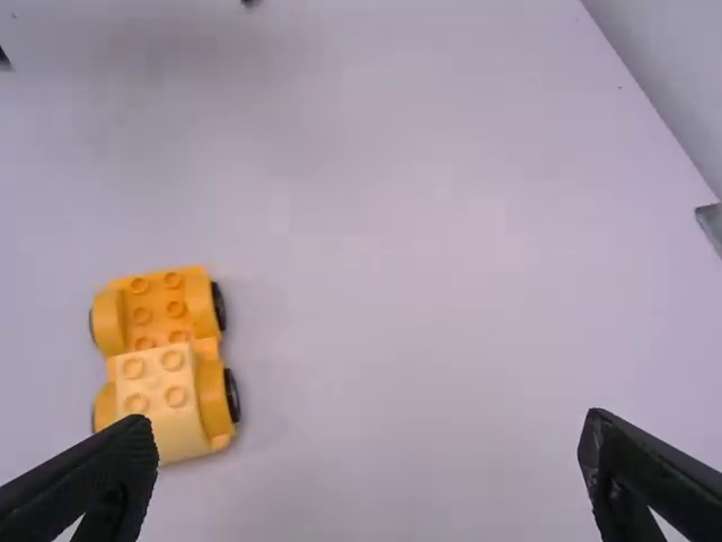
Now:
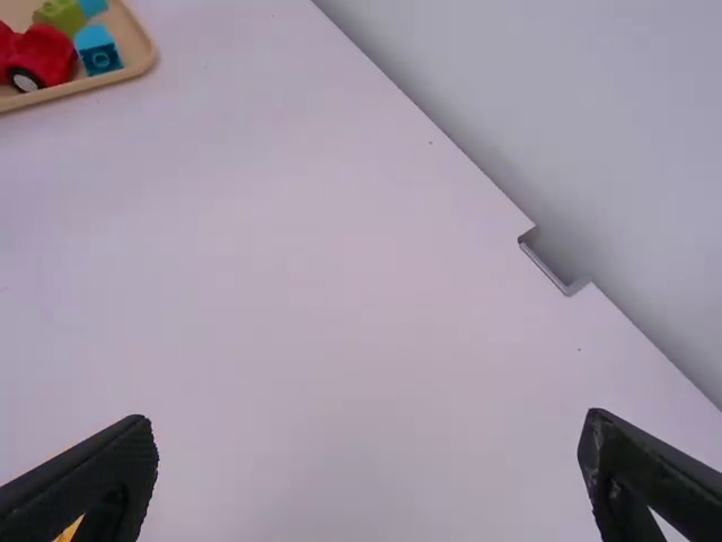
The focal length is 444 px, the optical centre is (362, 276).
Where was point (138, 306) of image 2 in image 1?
[291, 147]
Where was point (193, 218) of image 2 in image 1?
[362, 86]
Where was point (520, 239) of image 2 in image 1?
[699, 211]
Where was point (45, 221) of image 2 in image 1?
[227, 50]
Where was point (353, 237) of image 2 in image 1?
[516, 152]
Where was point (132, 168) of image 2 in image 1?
[315, 26]
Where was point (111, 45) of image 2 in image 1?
out of view
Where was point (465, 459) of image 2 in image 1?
[583, 401]
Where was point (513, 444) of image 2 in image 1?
[640, 407]
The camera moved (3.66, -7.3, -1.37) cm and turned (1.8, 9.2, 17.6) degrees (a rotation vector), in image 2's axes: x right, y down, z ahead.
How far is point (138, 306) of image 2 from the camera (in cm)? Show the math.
Same point in image 1: (291, 147)
Lens distortion: small
With the camera's turn undone = (291, 147) rotated by (-1.8, -9.2, -17.6) degrees = (182, 196)
Shift in y = 196 - 306 = -110 px
Pixels from centre = 196 - 276 = -80 px
Depth = (focal length * move down - pixels from centre * move ahead) / shift = (444 * (-7.3) - (-80) * (-1.37)) / (-110) = (-3241.2 - 109.6) / (-110) = -3350.8 / (-110) = 30.5 cm
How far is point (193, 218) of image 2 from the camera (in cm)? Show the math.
Same point in image 1: (362, 86)
Lens distortion: small
With the camera's turn undone = (362, 86) rotated by (-1.8, -9.2, -17.6) degrees = (235, 118)
Shift in y = 118 - 218 = -100 px
Pixels from centre = 118 - 276 = -158 px
Depth = (focal length * move down - pixels from centre * move ahead) / shift = (444 * (-7.3) - (-158) * (-1.37)) / (-100) = (-3241.2 - 216.46) / (-100) = -3457.66 / (-100) = 34.6 cm
